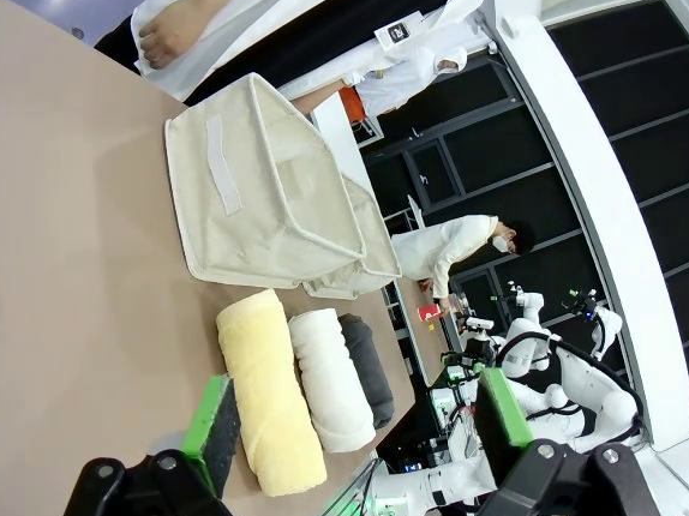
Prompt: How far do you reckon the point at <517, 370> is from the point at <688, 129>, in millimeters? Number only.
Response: 4318

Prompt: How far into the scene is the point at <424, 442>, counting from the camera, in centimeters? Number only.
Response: 211.2

